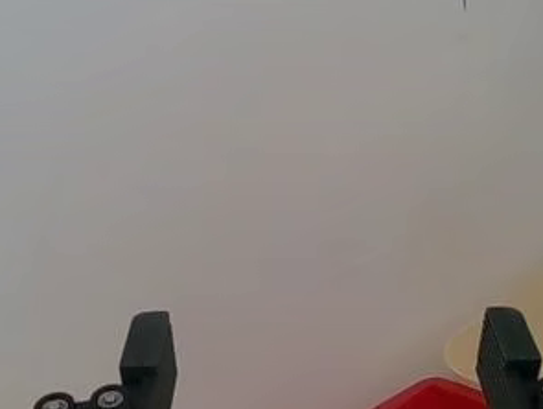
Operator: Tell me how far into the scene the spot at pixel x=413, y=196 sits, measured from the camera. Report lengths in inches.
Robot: 23.5 in
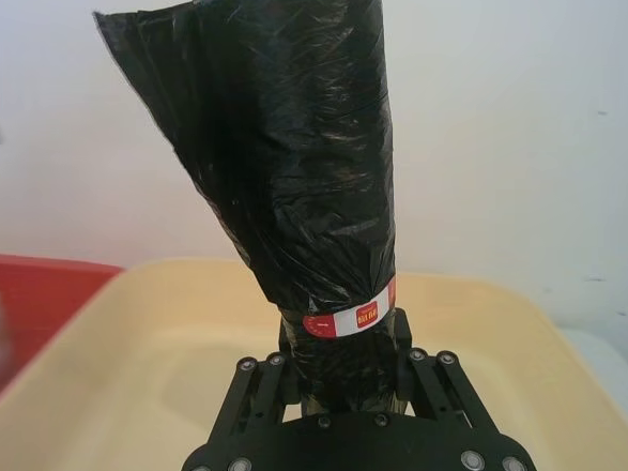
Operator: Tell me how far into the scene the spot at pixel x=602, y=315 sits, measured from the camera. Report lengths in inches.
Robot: 17.9 in
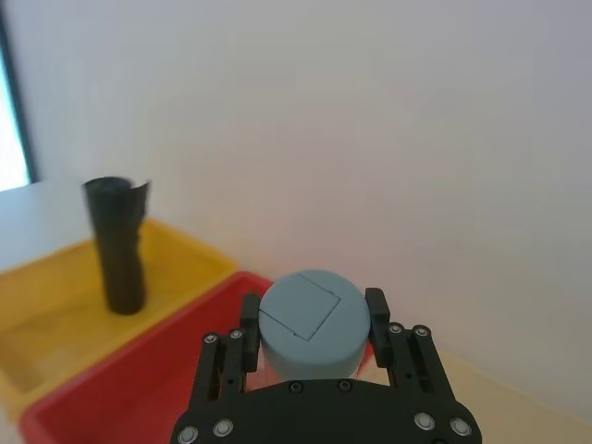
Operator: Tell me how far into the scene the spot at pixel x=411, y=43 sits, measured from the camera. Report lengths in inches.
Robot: 11.6 in
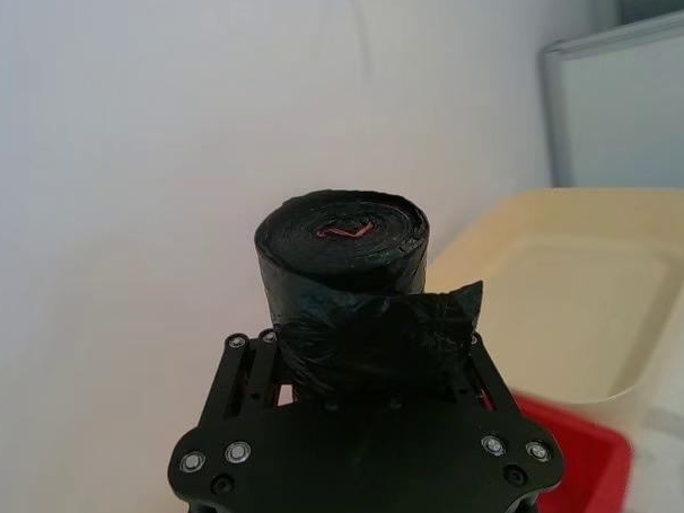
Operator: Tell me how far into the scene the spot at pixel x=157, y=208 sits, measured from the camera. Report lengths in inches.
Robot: 13.4 in
